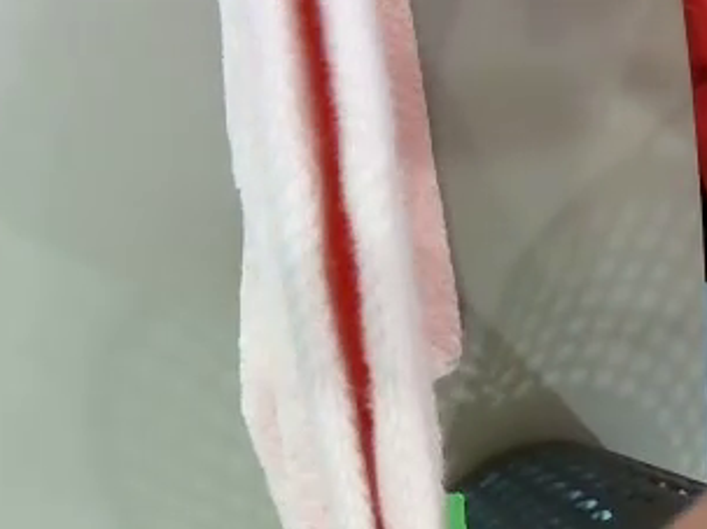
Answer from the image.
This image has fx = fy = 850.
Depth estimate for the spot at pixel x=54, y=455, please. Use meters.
0.487 meters
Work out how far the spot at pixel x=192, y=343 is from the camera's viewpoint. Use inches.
19.6 inches
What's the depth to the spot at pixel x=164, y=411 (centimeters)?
49.6 centimeters
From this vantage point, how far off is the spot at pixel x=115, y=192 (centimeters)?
48.2 centimeters
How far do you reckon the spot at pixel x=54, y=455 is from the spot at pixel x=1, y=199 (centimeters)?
15.9 centimeters
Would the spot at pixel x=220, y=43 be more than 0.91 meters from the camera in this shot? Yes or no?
no
